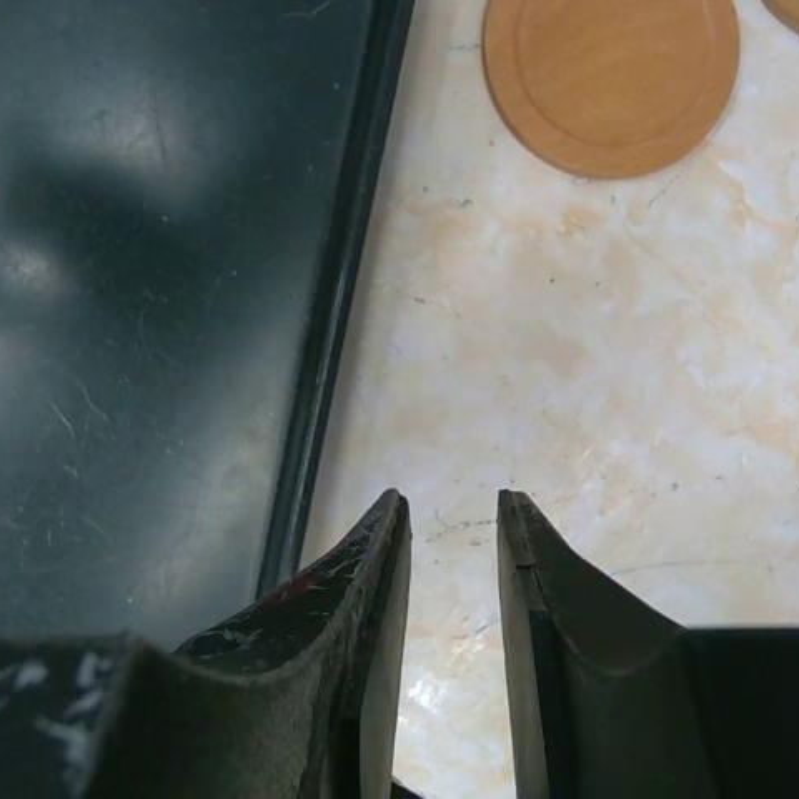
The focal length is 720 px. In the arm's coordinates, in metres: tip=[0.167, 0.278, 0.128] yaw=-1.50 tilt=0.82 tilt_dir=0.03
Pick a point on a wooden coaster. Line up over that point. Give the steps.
Wooden coaster: pixel (610, 70)
Where the gripper would land: (446, 443)
Error right in the picture ≈ 0.056 m
Error up in the picture ≈ 0.132 m
Picture right, in the arm's axes = (cos(yaw), sin(yaw)) = (cos(-1.50), sin(-1.50)) = (0.071, -0.997)
Picture up, in the arm's axes = (-sin(yaw), cos(yaw)) = (0.997, 0.071)
Move = error right × picture right + error up × picture up = 0.056 × (0.071, -0.997) + 0.132 × (0.997, 0.071) = (0.136, -0.046) m
Target = tip + move = (0.167, 0.278) + (0.136, -0.046) = (0.303, 0.232) m
Length of the move = √(0.136² + (-0.046)²) = 0.144 m
Lined up before the move (within 0.02 m)? 0.144 ≥ 0.02, so no
